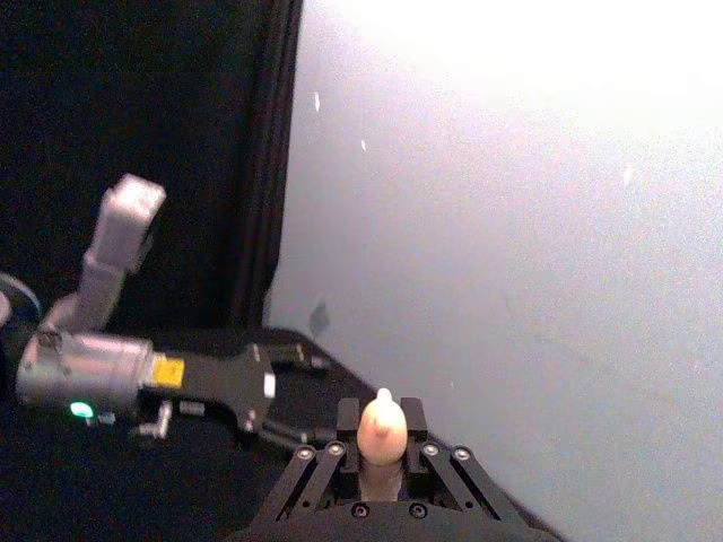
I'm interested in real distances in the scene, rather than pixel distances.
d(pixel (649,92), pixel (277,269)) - 75.3 centimetres
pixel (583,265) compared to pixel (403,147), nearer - pixel (583,265)
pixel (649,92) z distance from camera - 39.3 centimetres
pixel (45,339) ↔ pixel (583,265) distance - 45.6 centimetres
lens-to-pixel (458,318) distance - 56.6 centimetres
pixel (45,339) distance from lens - 29.1 centimetres
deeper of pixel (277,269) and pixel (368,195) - pixel (277,269)
